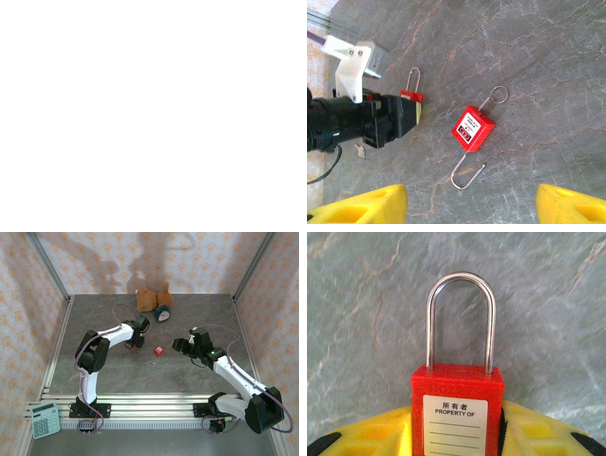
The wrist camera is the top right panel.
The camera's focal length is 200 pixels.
Should the hand be moved left or right to match up with the key located at 360,150?
[A] right [B] left
B

Is the gripper going to be short of the key located at 360,150 even after moving 13 cm in the direction it points?
[A] Yes [B] No
A

